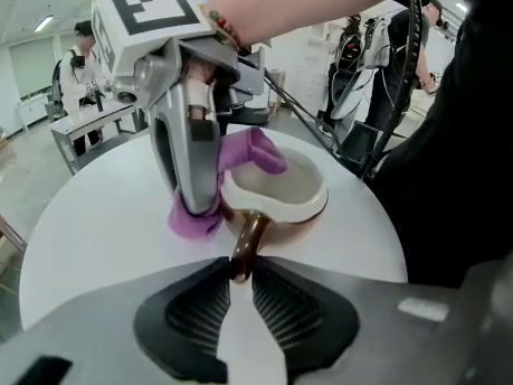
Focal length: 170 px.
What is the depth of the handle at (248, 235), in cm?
11.2
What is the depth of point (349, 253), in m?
0.17
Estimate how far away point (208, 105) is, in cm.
10.9
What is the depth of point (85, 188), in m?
0.21
